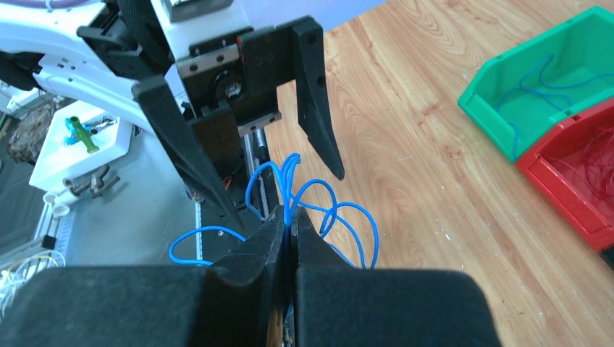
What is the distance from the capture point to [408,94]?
525mm

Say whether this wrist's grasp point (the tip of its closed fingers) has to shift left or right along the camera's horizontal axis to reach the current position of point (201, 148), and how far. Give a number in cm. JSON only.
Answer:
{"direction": "left", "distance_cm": 6.7}

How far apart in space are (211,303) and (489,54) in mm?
597

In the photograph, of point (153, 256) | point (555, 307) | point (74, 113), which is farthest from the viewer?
point (74, 113)

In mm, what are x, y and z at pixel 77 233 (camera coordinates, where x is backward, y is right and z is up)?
(-683, -501, -136)

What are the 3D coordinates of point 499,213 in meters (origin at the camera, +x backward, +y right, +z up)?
(-0.381, 0.241, -0.052)

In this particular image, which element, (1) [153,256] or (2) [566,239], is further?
(1) [153,256]

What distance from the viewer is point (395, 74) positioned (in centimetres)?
55.7

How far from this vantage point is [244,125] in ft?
0.919

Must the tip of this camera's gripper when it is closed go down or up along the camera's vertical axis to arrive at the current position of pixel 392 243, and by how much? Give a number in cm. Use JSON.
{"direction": "down", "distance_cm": 7.6}

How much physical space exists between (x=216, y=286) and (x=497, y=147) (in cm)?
44.6

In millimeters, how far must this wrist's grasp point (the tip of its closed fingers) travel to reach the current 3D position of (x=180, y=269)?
116

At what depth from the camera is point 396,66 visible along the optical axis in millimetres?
567

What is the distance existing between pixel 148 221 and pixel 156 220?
0.018 metres

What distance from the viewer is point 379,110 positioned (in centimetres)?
53.2

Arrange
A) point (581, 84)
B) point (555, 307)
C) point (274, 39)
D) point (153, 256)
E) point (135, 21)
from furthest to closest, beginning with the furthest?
1. point (153, 256)
2. point (581, 84)
3. point (555, 307)
4. point (135, 21)
5. point (274, 39)

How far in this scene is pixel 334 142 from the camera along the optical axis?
0.255m

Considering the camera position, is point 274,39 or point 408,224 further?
point 408,224

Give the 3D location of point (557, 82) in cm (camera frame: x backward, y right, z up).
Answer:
(-43.1, 35.5, 12.5)

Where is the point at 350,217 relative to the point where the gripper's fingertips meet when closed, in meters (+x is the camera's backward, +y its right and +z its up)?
(-0.307, 0.073, -0.047)

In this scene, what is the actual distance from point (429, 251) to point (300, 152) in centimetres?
26.7

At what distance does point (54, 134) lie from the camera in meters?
0.857

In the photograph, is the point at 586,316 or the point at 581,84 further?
the point at 581,84

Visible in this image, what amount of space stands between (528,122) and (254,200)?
0.429 metres

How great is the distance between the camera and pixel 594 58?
406mm

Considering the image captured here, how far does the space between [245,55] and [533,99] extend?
42.3 cm

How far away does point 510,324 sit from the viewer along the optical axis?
325 millimetres
